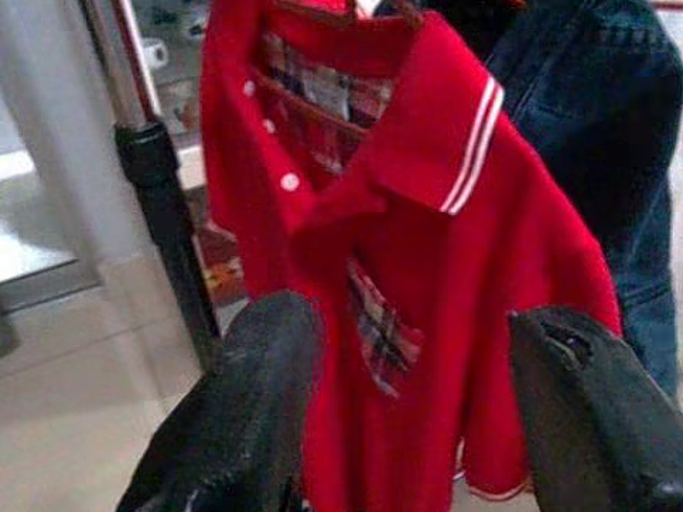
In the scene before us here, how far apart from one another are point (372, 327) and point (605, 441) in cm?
34.2

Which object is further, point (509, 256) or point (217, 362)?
point (509, 256)

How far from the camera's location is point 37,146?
41.86 inches

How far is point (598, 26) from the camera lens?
257 millimetres

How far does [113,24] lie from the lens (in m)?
0.28

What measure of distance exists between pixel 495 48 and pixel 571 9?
40mm

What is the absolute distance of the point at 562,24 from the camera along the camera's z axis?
0.868ft

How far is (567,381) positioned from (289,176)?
0.34 metres

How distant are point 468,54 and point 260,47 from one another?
18.7 centimetres

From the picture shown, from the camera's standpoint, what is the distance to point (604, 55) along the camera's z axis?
0.26m

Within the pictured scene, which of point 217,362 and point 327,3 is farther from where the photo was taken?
point 327,3

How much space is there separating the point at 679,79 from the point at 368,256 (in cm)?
19.8

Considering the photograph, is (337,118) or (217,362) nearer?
(217,362)

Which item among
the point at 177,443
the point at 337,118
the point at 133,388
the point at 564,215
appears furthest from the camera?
the point at 133,388

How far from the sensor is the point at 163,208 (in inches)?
13.58

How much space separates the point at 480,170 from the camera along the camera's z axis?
262 millimetres

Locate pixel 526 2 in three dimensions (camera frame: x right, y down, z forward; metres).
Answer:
(0.089, -0.122, 0.275)

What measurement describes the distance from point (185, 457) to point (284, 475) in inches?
0.64

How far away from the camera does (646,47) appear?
0.25 m

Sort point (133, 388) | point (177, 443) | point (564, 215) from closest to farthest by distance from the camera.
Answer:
point (177, 443)
point (564, 215)
point (133, 388)

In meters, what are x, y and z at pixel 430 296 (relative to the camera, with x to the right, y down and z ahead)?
(0.053, 0.024, 0.337)

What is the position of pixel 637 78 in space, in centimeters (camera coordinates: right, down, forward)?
(13.7, -8.2, 26.1)

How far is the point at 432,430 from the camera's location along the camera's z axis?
390 mm
